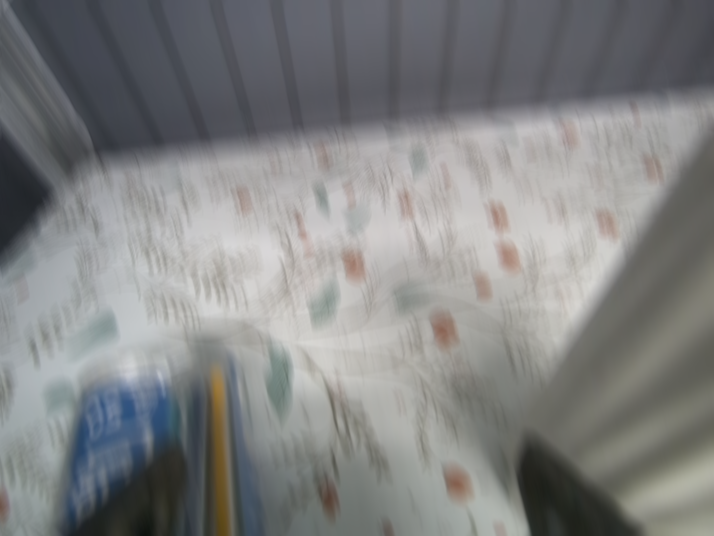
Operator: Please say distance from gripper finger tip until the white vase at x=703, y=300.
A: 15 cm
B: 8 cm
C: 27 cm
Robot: B
